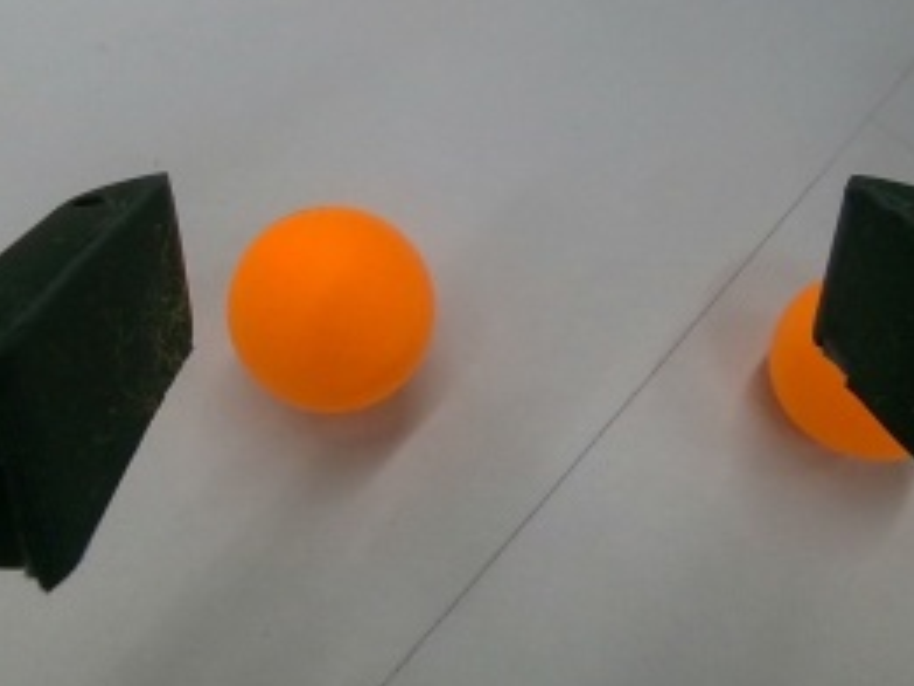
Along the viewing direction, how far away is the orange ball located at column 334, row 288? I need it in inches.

about 5.2 in

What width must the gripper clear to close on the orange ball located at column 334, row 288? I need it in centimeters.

about 3.7 cm

